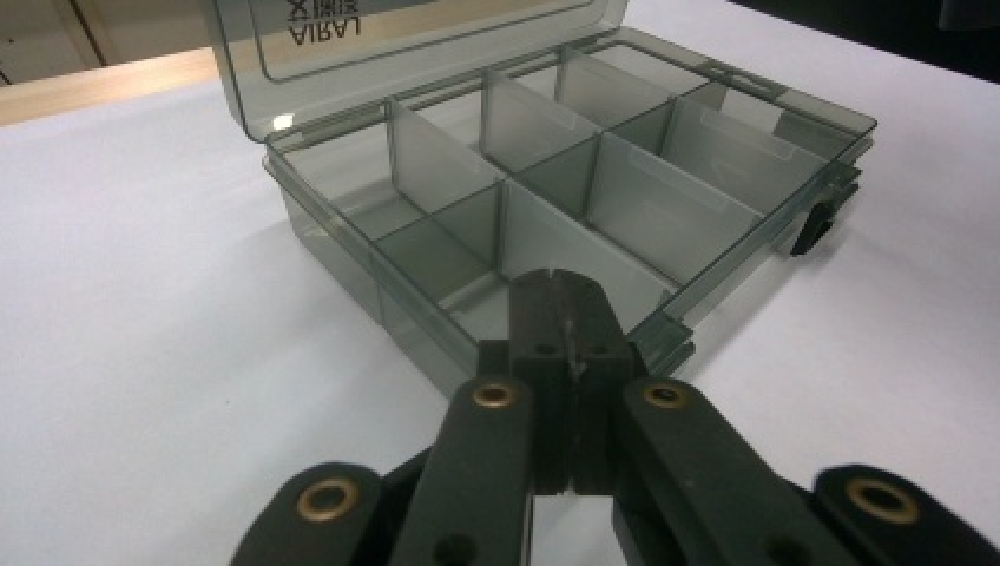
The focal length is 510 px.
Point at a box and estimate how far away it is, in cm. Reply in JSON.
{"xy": [501, 137], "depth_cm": 22.2}
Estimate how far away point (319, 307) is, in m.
0.170
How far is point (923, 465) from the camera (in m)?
0.146
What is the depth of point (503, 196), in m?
0.160
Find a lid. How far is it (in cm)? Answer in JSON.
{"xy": [314, 55], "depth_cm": 15.6}
